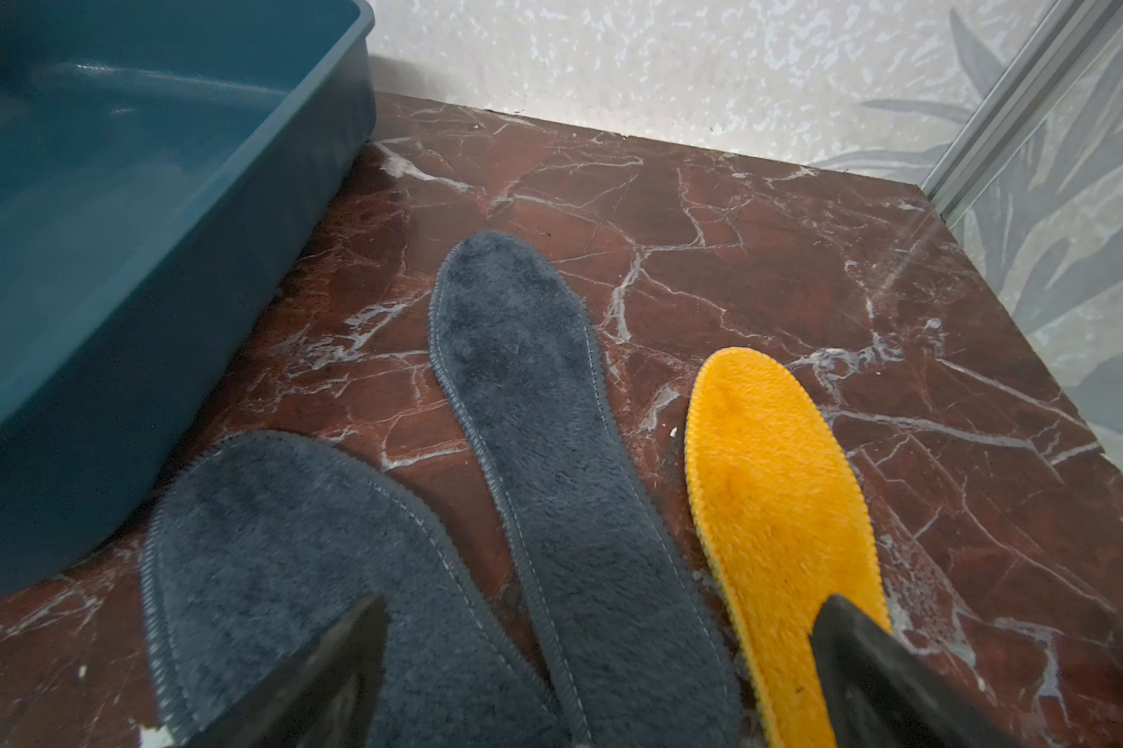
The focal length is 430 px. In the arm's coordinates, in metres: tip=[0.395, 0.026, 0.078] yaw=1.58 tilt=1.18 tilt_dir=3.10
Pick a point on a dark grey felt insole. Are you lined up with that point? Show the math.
Dark grey felt insole: pixel (635, 650)
Where the gripper would land if lowered vertically: (576, 664)
Gap right in the image ≈ 0.021 m
Gap up in the image ≈ 0.005 m
Image right, in the arm's axes = (cos(yaw), sin(yaw)) = (cos(1.58), sin(1.58)) = (-0.009, 1.000)
Image up, in the arm's axes = (-sin(yaw), cos(yaw)) = (-1.000, -0.009)
Move = gap right × image right + gap up × image up = 0.021 × (-0.009, 1.000) + 0.005 × (-1.000, -0.009) = (-0.005, 0.021) m
Target = tip + move = (0.395, 0.026) + (-0.005, 0.021) = (0.390, 0.047) m
Distance to move = √((-0.005)² + 0.021²) = 0.022 m
Lined up (within 0.02 m)? 0.022 ≥ 0.02, so no
